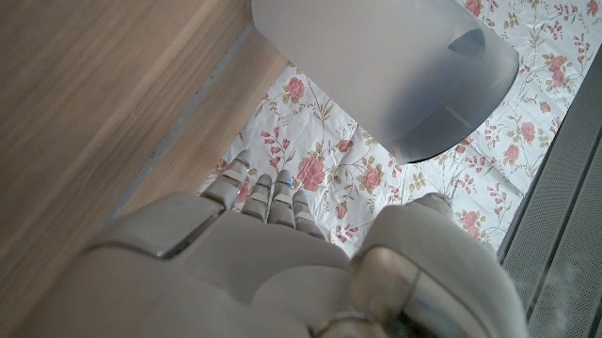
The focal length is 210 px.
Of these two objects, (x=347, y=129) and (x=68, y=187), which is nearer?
(x=68, y=187)

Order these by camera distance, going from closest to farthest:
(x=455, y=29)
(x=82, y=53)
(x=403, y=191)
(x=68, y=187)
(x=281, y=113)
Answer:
(x=82, y=53) → (x=68, y=187) → (x=455, y=29) → (x=281, y=113) → (x=403, y=191)

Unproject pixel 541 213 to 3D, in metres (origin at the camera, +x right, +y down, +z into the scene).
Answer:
(1.391, 0.204, 1.228)

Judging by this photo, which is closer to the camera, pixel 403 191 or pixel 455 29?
pixel 455 29

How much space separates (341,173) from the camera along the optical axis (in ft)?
1.942

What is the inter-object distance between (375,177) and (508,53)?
0.417 meters

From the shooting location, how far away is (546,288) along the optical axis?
1052 millimetres

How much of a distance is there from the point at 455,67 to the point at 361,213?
443 mm

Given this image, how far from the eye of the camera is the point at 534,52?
69.8 cm

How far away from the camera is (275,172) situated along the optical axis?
0.550 meters

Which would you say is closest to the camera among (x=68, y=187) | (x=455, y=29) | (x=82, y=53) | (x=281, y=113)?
(x=82, y=53)

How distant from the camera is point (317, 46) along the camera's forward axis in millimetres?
223

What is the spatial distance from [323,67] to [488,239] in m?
0.790

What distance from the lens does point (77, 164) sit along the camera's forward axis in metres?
0.154

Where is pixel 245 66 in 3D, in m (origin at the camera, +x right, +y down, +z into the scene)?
(-0.090, -0.154, 0.317)

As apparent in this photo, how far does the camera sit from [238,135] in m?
0.531

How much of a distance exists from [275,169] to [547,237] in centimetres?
157.4

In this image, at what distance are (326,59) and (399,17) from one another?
75mm

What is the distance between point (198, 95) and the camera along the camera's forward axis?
24.8cm

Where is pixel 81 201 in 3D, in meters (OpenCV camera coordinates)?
(-0.190, 0.020, 0.178)

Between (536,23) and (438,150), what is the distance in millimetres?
901

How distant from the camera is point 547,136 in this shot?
71.1 centimetres

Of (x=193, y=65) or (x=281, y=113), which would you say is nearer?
(x=193, y=65)
